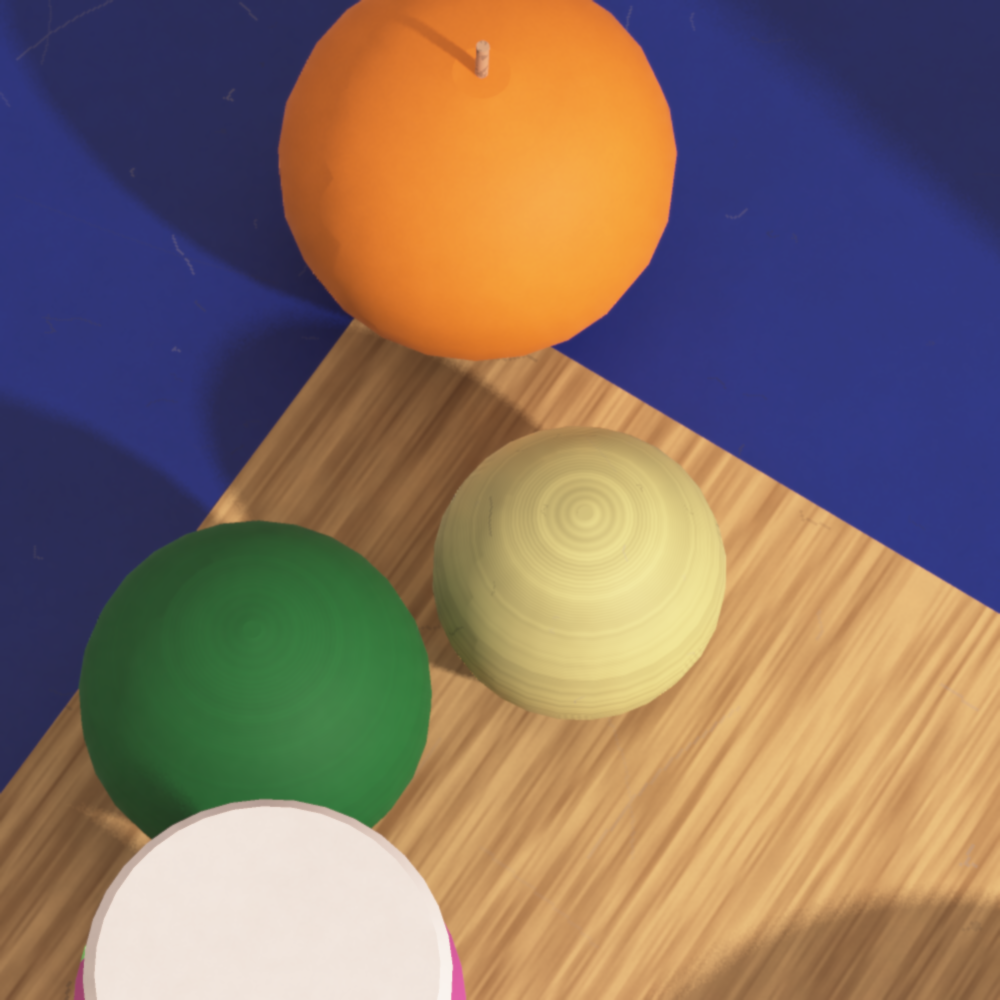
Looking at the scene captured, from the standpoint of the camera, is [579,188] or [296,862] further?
[579,188]

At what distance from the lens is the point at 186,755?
2.793 feet

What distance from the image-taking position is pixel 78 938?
89.6 centimetres

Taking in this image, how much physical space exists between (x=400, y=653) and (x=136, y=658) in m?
0.049

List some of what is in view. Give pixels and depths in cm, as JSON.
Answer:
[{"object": "ball", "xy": [579, 572], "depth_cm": 87.1}]

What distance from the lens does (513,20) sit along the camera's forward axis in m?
0.900

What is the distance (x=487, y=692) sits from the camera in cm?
91.9

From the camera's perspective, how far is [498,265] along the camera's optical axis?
2.933ft

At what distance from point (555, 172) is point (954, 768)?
142mm

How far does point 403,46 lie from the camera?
897 millimetres

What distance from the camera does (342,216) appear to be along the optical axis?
0.899 meters

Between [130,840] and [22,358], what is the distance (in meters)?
0.107

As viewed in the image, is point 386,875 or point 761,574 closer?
point 386,875

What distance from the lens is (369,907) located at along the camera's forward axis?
2.525 feet

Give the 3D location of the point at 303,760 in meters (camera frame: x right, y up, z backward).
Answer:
(-0.036, -0.048, -0.851)

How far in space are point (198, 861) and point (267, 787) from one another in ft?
0.265

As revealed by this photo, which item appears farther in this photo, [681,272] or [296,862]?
[681,272]

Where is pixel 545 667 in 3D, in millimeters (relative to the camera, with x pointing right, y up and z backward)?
(9, -32, -878)
